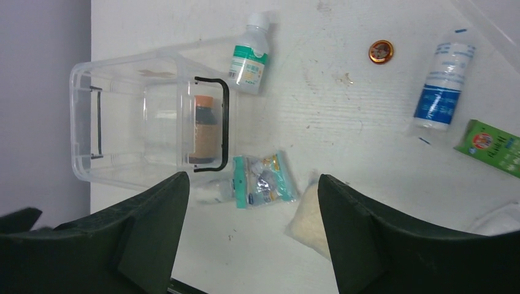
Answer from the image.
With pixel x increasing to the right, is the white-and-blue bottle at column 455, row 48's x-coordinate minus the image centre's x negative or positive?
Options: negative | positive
positive

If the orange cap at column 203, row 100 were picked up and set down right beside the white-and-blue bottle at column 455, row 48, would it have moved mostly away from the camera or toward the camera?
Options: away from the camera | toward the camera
toward the camera

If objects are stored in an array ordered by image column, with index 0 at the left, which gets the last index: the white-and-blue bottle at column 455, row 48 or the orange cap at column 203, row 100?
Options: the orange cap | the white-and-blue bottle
the white-and-blue bottle

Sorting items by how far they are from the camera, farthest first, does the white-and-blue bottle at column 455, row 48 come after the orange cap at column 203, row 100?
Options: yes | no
yes

